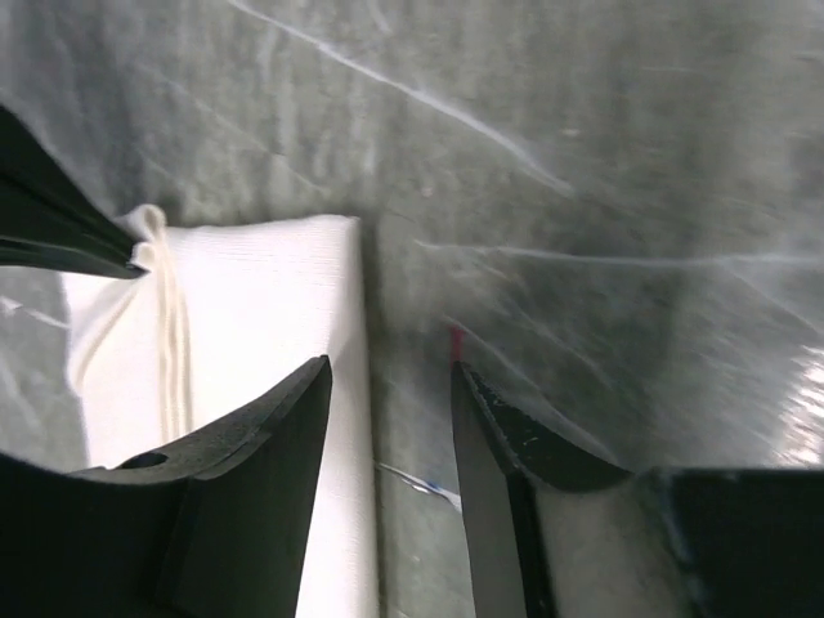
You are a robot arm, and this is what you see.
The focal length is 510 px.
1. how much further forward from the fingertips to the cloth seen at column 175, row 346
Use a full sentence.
The fingertips would come level with the cloth seen at column 175, row 346 after a forward move of 4.0 centimetres.
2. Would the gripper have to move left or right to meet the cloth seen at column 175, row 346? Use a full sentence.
Relative to the end effector, the cloth seen at column 175, row 346 falls on the left.
